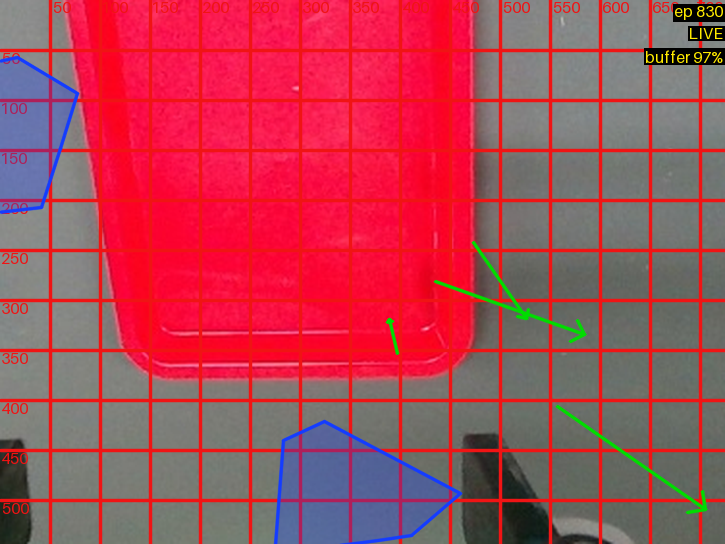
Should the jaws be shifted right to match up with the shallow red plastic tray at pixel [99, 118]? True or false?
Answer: False
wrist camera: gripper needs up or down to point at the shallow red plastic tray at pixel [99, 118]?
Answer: Up
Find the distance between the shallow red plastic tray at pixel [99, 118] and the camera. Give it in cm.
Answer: 51.6 cm
